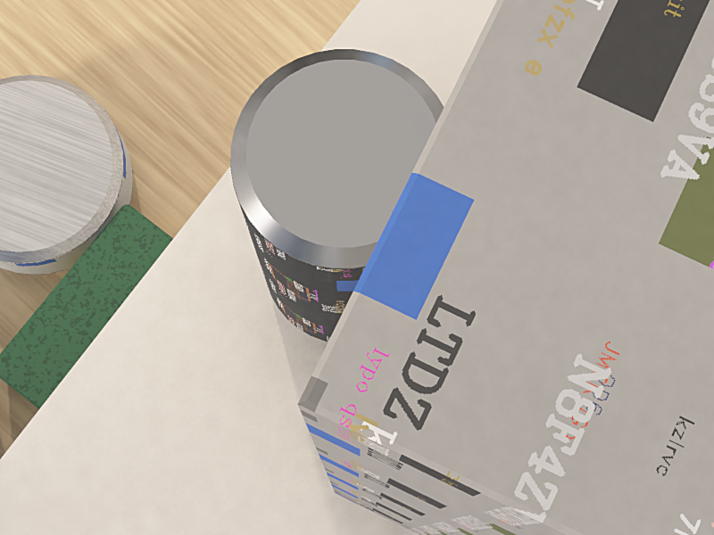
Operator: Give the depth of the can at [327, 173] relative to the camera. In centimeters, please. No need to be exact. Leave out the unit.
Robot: 32
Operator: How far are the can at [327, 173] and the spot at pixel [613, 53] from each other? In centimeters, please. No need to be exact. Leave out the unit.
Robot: 16
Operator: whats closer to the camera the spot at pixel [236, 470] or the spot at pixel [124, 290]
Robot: spot at pixel [236, 470]
